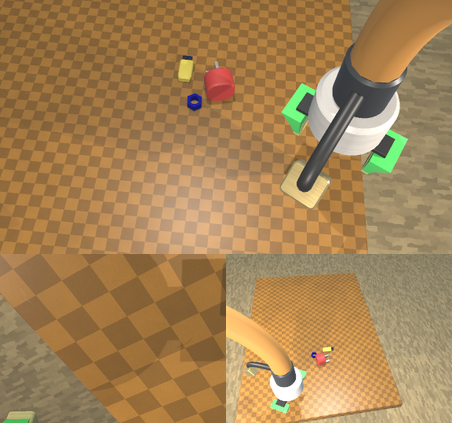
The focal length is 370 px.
Operator: Compute the depth of the spot at x=75, y=276 in camera coordinates.
(A) 9.3 cm
(B) 26.8 cm
(C) 15.8 cm
(D) 45.4 cm
Robot: C
Operator: From this vantage point, how far off is the spot at x=122, y=356?
(A) 18.0 cm
(B) 36.3 cm
Robot: A
Operator: the depth at the spot at x=63, y=322?
(A) 47.5 cm
(B) 78.8 cm
(C) 28.6 cm
(D) 17.2 cm
Robot: D
Operator: What distance separates the spot at x=181, y=312 from the camera?
(A) 8.9 cm
(B) 16.2 cm
Robot: B
Operator: How far does the spot at x=32, y=315 lie from the point of view of this shot?
(A) 9.7 cm
(B) 17.2 cm
Robot: B
